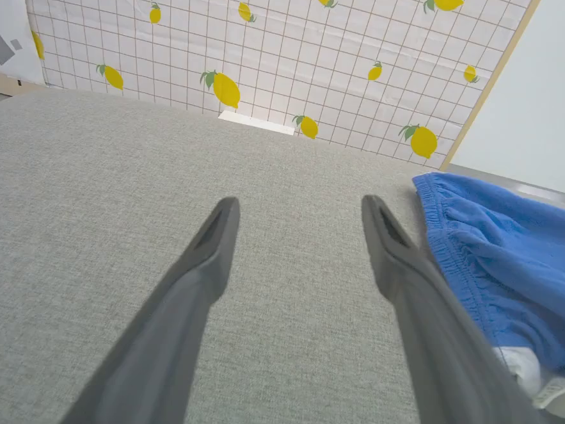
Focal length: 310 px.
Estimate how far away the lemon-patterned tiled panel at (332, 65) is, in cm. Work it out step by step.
Actual size ≈ 126.8 cm
Opposite edges: (43, 65), (503, 65)
Size in pixels = 503 - 43 = 460 px
Depth = focal length · actual size / size in pixels = 310 · 126.8 / 460 = 85.5 cm
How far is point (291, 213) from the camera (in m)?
0.265
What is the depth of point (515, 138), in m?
1.032
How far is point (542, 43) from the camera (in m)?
0.871
